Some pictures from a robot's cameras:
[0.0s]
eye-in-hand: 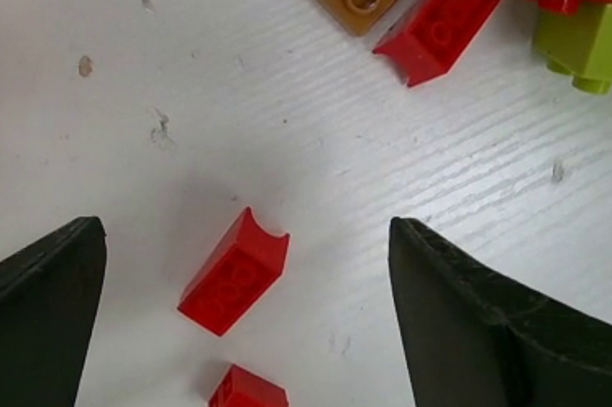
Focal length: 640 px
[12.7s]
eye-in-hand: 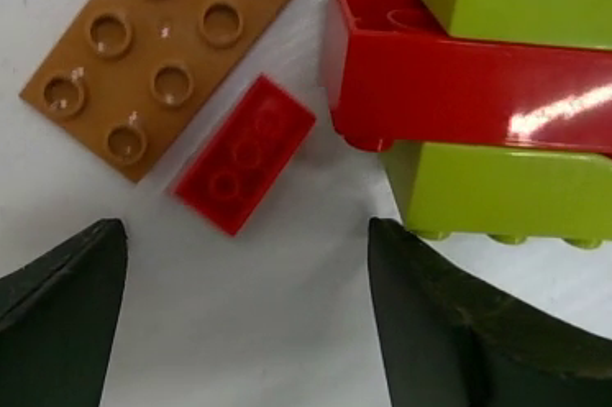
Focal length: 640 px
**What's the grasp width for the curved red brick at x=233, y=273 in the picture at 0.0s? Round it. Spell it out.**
two centimetres

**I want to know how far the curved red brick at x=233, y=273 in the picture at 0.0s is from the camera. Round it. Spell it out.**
eighteen centimetres

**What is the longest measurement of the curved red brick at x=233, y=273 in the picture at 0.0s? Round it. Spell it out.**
three centimetres

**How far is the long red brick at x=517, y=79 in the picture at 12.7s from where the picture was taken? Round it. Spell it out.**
eleven centimetres

